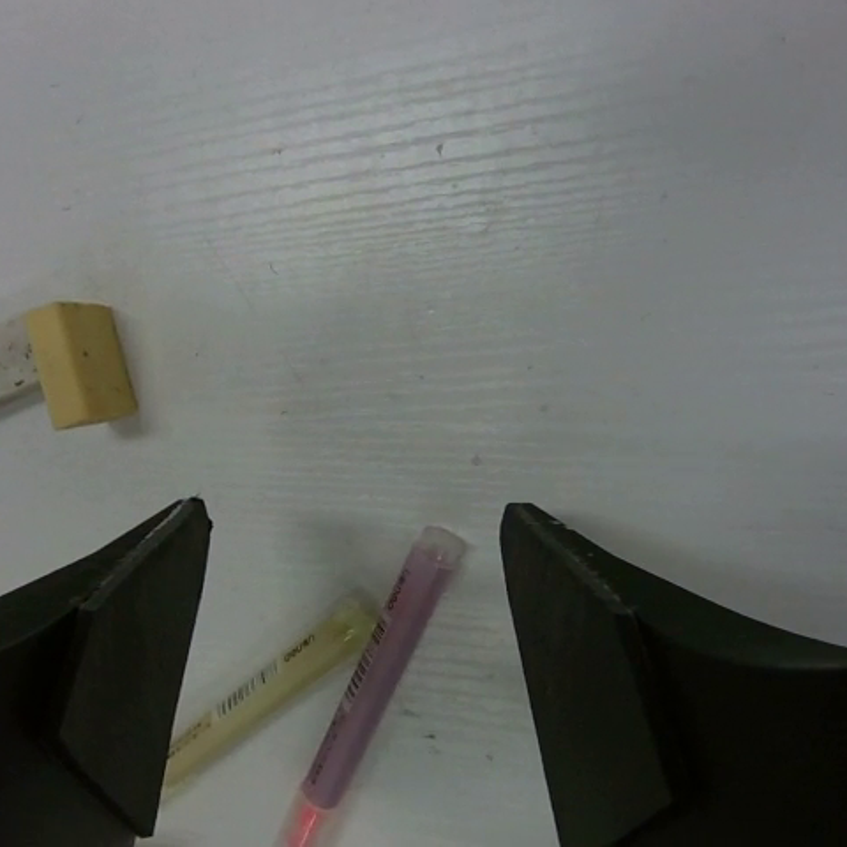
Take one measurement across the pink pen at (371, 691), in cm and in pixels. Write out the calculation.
Actual size ≈ 1.1 cm
Edge pixels: (350, 681), (388, 700)
Apparent size = √((388 − 350)² + (700 − 681)²) = 42 px
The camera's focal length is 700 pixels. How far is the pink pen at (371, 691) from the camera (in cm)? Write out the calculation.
Distance = focal length × actual size ÷ apparent size = 700 × 1.1 ÷ 42 = 18.3 cm
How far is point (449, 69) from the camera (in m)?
0.16
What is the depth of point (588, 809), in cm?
9.4
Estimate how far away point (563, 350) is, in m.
0.16
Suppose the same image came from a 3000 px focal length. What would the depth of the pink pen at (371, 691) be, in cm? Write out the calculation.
Distance = focal length × actual size ÷ apparent size = 3000 × 1.1 ÷ 42 = 78.6 cm
